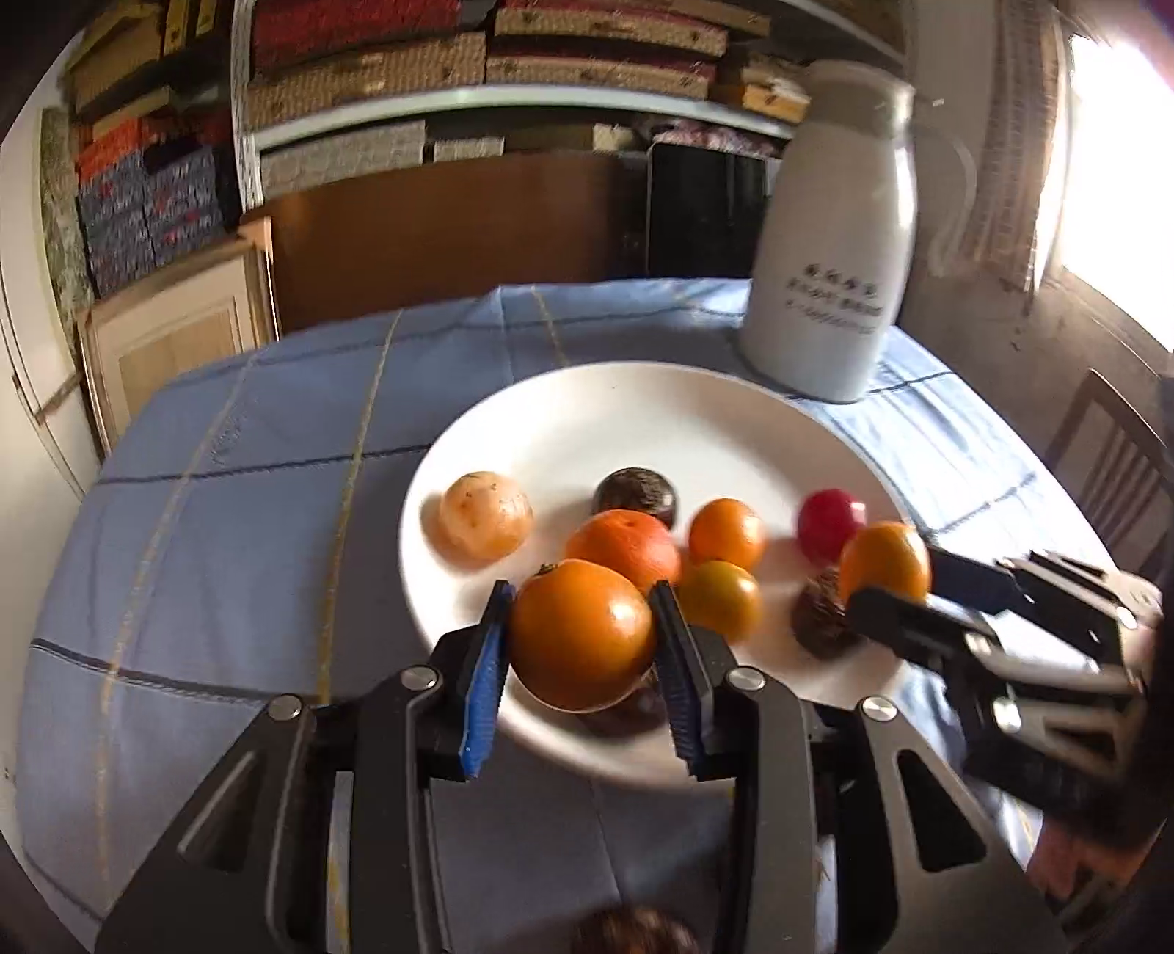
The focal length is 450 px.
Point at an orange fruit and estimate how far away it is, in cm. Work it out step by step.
Location: (633, 544)
Endpoints: (582, 524), (680, 570)
Apparent span = √((680 - 582)² + (570 - 524)²) = 108 px
Actual span ≈ 4.3 cm
Distance from the camera = focal length · actual span / apparent span = 450 · 4.3 / 108 = 17.9 cm
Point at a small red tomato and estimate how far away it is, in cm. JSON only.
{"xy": [833, 514], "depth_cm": 19.3}
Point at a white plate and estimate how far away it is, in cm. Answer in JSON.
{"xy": [719, 435], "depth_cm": 28.7}
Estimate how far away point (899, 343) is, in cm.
43.7
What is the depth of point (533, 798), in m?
0.137
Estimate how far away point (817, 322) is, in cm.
31.1
